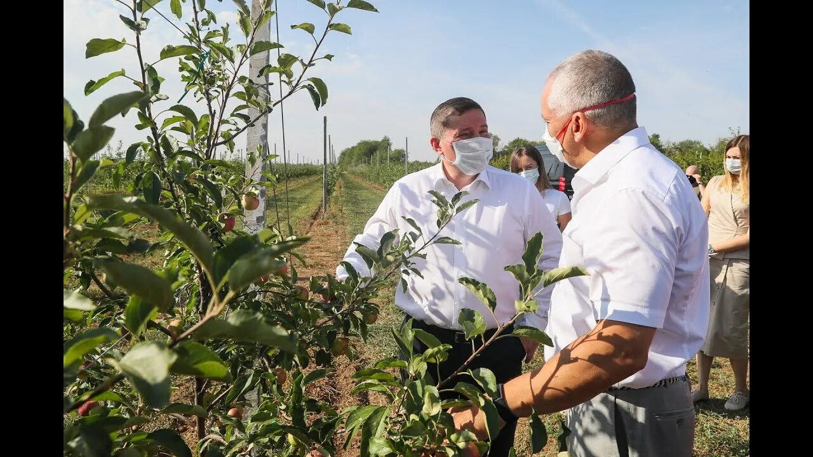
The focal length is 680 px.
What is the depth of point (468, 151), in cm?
238.9
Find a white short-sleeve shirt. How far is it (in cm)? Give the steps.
Location: (635, 256)
Opposite edges: (625, 134), (645, 385)
Size in pixels = √((645 - 625)² + (385 - 134)²) = 252 px
Real size ≈ 52.8 cm
Distance = focal length · real size / size in pixels = 680 · 52.8 / 252 = 142.5 cm
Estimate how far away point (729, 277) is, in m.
3.24
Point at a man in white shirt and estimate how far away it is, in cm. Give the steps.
Location: (476, 251)
Opposite edges: (449, 101), (493, 456)
Size in pixels = √((493 - 449)² + (456 - 101)²) = 358 px
Real size ≈ 121.3 cm
Distance = focal length · real size / size in pixels = 680 · 121.3 / 358 = 230.4 cm
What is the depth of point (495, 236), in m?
2.26
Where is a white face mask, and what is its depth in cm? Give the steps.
Location: (472, 155)
Opposite edges: (446, 161), (493, 147)
Size in pixels = √((493 - 446)² + (161 - 147)²) = 49 px
Real size ≈ 17.3 cm
Distance = focal length · real size / size in pixels = 680 · 17.3 / 49 = 240.1 cm
